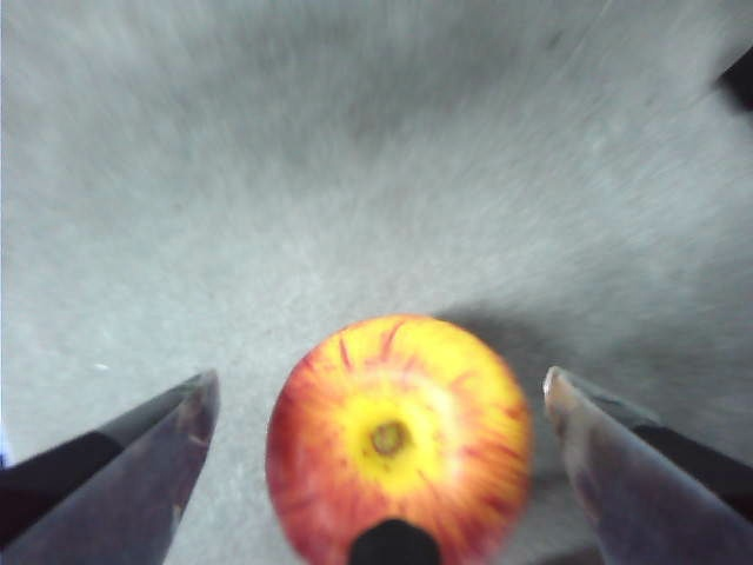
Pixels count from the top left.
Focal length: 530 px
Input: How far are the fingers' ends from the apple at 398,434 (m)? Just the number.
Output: 0.016
